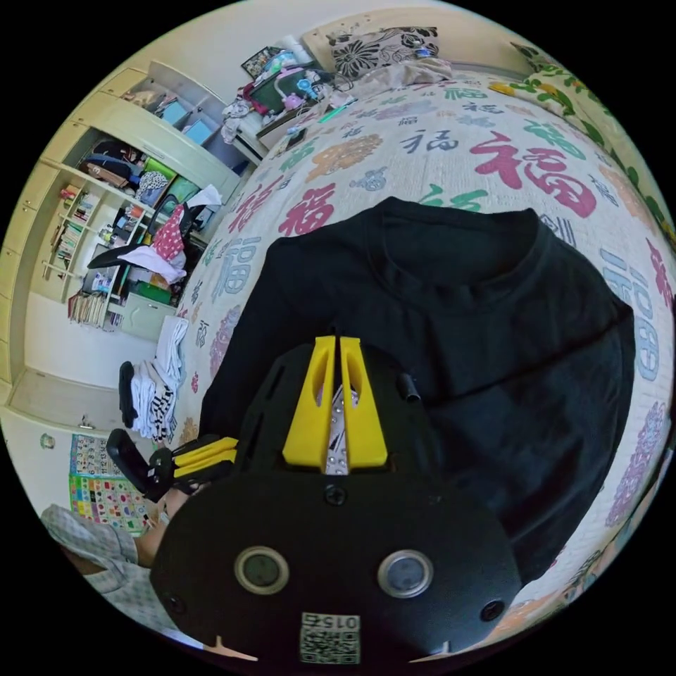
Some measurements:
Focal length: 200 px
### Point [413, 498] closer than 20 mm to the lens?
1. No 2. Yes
1.

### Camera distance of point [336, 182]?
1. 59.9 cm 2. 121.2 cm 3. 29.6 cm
3.

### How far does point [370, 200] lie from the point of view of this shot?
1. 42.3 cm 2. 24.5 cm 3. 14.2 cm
2.

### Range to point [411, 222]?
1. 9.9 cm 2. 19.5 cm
2.

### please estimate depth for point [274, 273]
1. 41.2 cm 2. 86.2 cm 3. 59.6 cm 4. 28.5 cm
4.

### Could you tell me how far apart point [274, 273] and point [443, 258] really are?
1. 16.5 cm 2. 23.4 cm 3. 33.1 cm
2.

